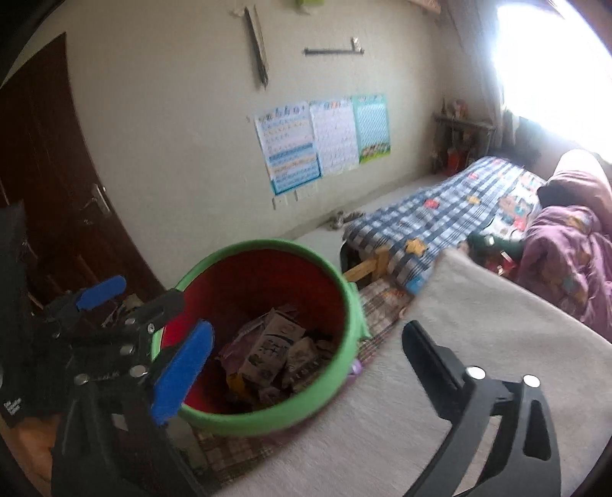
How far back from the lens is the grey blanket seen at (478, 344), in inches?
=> 7.8 inches
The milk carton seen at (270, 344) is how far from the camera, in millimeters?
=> 302 millimeters
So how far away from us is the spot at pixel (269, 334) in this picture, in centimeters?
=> 30.3 centimeters
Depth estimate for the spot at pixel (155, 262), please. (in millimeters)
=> 1328 millimeters
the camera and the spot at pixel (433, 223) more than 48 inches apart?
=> no
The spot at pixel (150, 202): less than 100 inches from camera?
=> yes
